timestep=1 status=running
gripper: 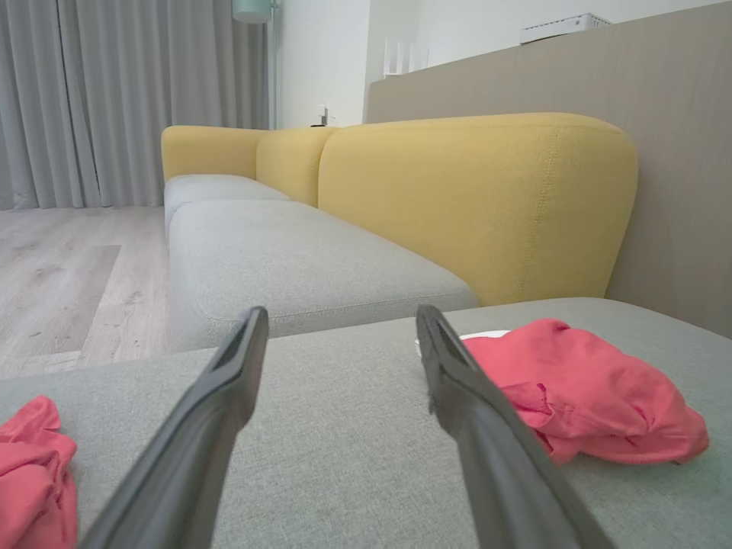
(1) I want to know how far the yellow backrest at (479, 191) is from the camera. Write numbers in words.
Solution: eighty-one centimetres
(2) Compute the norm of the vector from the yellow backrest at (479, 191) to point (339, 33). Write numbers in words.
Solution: one hundred sixty-eight centimetres
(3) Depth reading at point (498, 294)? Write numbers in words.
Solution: seventy-eight centimetres
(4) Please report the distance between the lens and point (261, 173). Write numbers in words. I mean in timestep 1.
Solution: two hundred forty-five centimetres
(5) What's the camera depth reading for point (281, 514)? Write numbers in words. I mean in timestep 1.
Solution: twenty centimetres
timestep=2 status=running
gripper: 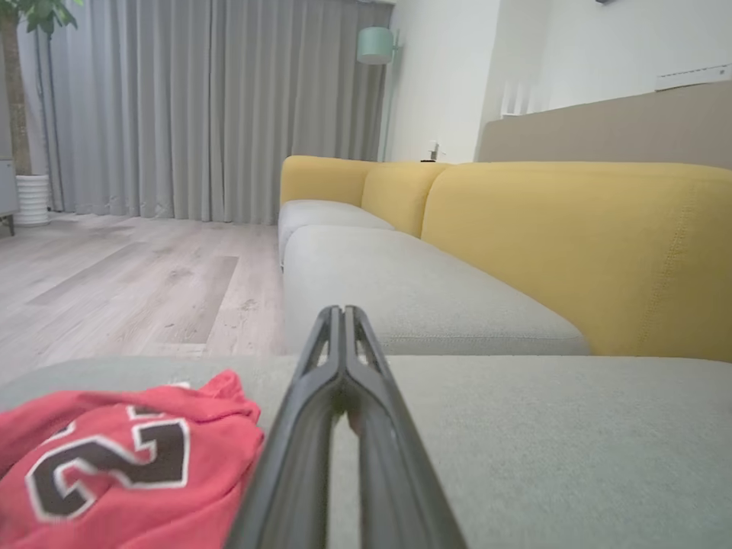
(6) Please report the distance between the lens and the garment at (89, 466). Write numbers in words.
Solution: eighteen centimetres
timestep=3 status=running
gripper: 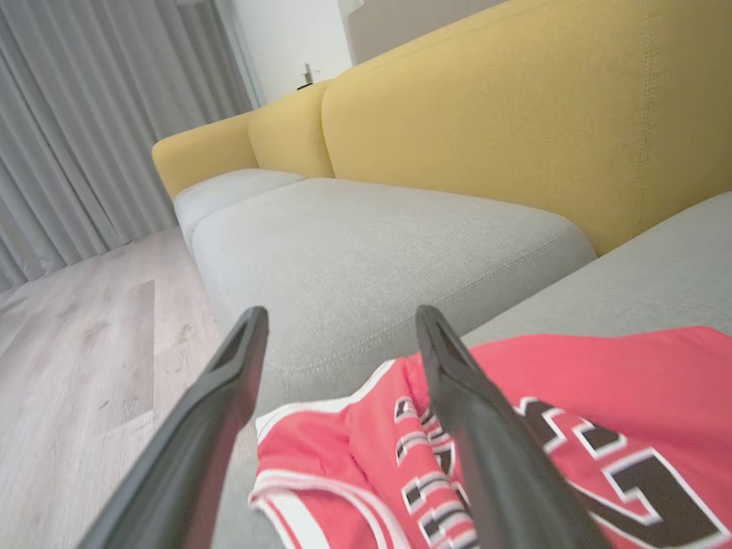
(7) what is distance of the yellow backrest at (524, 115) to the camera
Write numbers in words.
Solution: sixty-seven centimetres
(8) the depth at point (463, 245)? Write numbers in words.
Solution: fifty-seven centimetres
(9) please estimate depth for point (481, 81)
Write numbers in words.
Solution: seventy-two centimetres
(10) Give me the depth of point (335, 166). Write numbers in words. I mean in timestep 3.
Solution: one hundred forty-five centimetres
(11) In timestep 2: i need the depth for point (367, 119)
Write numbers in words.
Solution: three hundred fifty-nine centimetres
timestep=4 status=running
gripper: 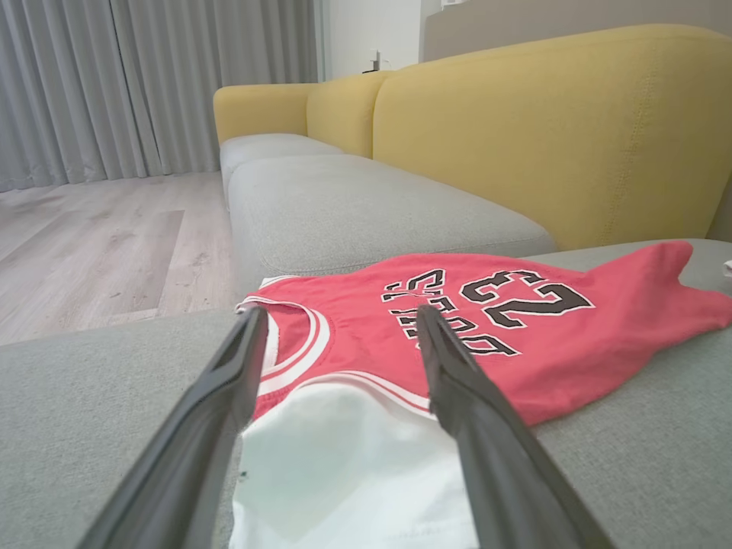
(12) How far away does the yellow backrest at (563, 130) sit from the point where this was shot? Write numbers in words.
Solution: seventy-two centimetres
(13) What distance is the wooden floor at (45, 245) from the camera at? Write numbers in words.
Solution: one hundred fifty-nine centimetres
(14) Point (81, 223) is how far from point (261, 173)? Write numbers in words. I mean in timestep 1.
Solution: one hundred twenty-seven centimetres
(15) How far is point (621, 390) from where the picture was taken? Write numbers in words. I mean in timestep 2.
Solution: forty-four centimetres
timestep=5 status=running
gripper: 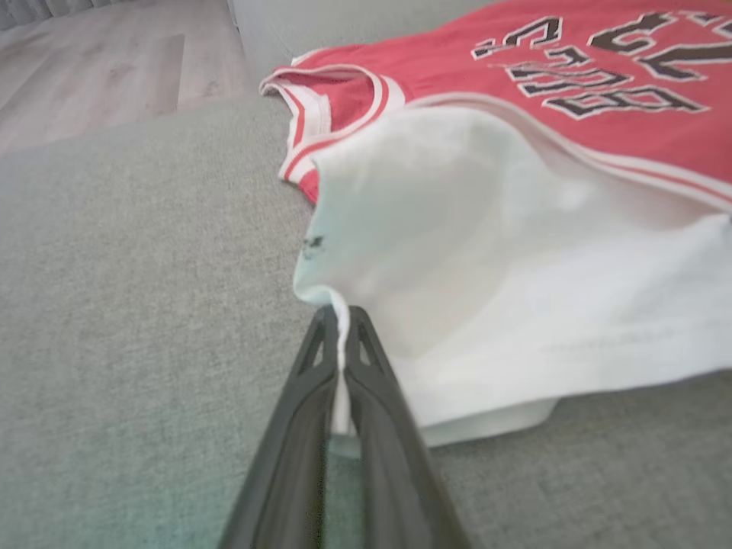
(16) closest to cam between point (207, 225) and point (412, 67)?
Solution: point (207, 225)
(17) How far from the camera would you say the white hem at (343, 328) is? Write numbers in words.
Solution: nine centimetres
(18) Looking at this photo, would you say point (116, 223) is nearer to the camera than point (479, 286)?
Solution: nope
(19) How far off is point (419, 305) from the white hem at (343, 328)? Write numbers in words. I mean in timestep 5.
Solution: three centimetres
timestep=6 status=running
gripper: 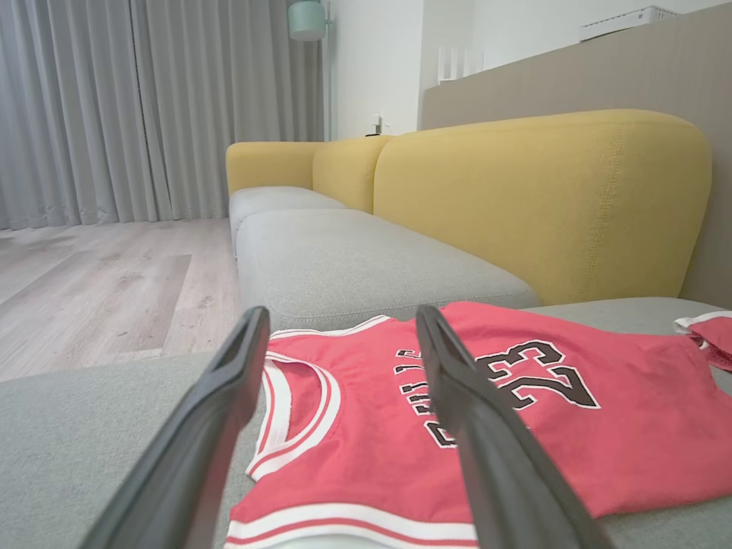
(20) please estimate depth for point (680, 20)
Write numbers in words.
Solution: eighty-two centimetres
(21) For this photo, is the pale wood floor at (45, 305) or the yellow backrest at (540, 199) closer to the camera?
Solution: the yellow backrest
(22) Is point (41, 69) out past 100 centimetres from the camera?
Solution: yep
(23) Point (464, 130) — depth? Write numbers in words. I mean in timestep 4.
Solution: ninety-nine centimetres
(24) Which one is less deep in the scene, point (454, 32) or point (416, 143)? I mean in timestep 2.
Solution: point (454, 32)
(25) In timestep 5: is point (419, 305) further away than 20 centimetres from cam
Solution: nope
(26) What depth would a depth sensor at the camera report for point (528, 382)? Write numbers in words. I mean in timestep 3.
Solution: twenty-five centimetres
